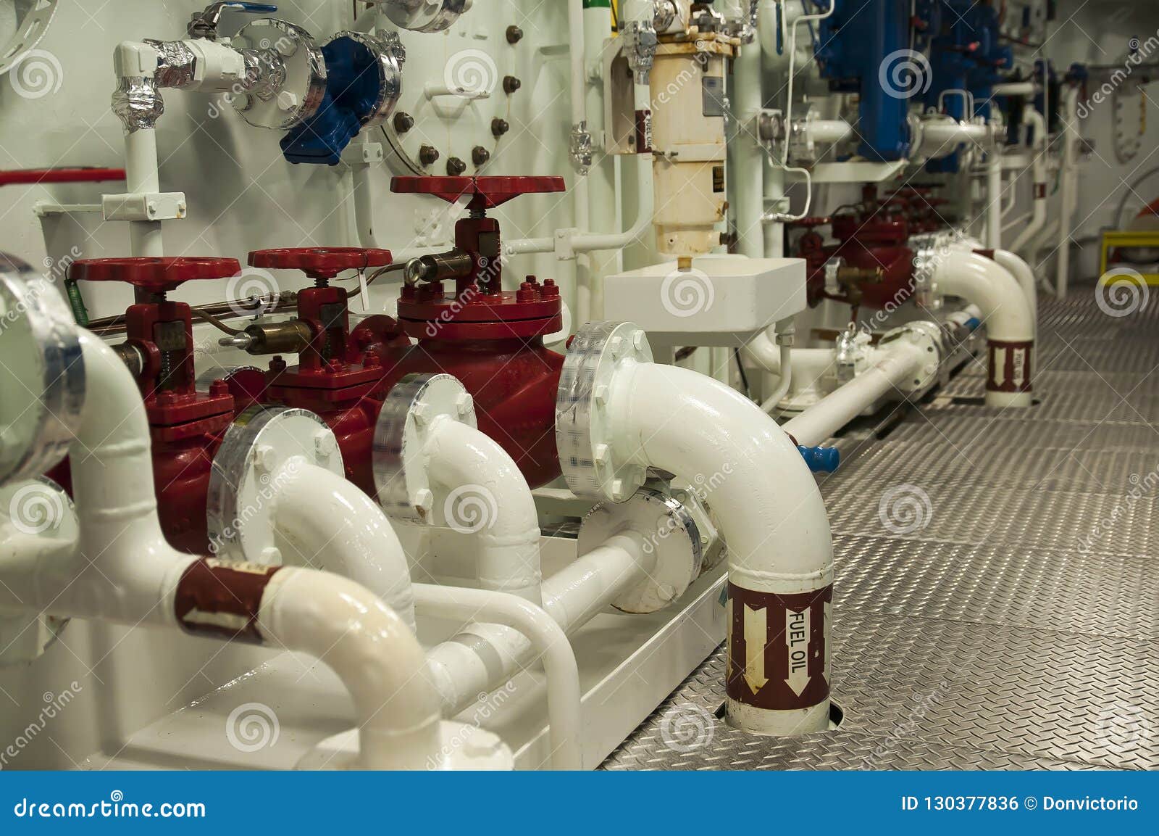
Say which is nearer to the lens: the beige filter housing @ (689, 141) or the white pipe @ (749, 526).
The white pipe.
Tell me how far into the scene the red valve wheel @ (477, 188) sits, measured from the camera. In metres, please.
3.03 meters.
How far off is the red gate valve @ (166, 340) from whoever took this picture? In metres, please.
2.55 meters.
